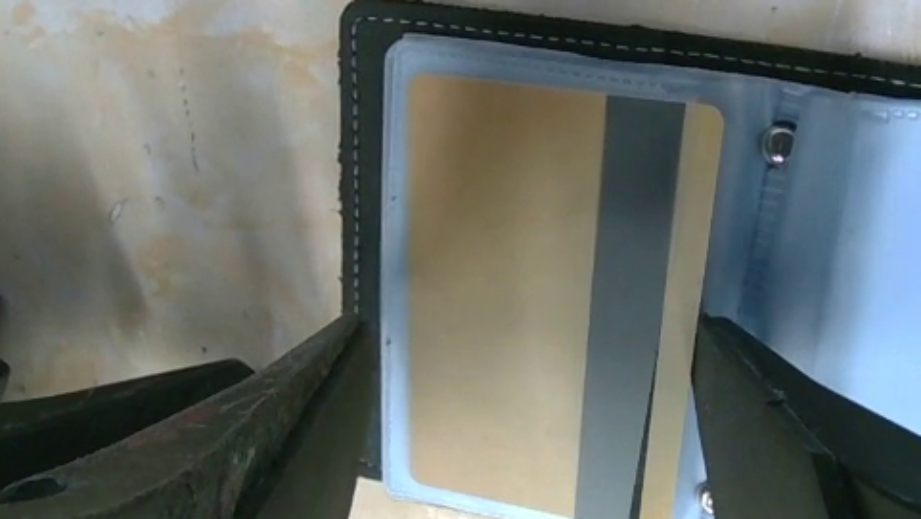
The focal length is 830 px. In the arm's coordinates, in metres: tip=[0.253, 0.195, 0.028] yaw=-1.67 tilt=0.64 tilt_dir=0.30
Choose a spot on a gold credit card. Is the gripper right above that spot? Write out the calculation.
Gold credit card: at (512, 288)
Going straight down, the gripper lands at: (540, 323)
Error right in the picture ≈ -0.005 m
Error up in the picture ≈ 0.007 m
Picture right, in the arm's axes = (cos(yaw), sin(yaw)) = (cos(-1.67), sin(-1.67)) = (-0.099, -0.995)
Picture up, in the arm's axes = (-sin(yaw), cos(yaw)) = (0.995, -0.099)
Move = error right × picture right + error up × picture up = -0.005 × (-0.099, -0.995) + 0.007 × (0.995, -0.099) = (0.007, 0.004) m
Target = tip + move = (0.253, 0.195) + (0.007, 0.004) = (0.260, 0.199) m
Distance to move = √(0.007² + 0.004²) = 0.008 m
Lined up (within 0.02 m)? 0.008 < 0.02, so yes
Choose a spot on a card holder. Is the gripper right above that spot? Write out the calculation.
Card holder: at (895, 288)
Going straight down, the gripper lands at: (540, 323)
Error right in the picture ≈ 0.060 m
Error up in the picture ≈ 0.013 m
Picture right, in the arm's axes = (cos(yaw), sin(yaw)) = (cos(-1.67), sin(-1.67)) = (-0.099, -0.995)
Picture up, in the arm's axes = (-sin(yaw), cos(yaw)) = (0.995, -0.099)
Move = error right × picture right + error up × picture up = 0.060 × (-0.099, -0.995) + 0.013 × (0.995, -0.099) = (0.007, -0.061) m
Target = tip + move = (0.253, 0.195) + (0.007, -0.061) = (0.260, 0.134) m
Distance to move = √(0.007² + (-0.061)²) = 0.061 m
Lined up (within 0.02 m)? 0.061 ≥ 0.02, so no
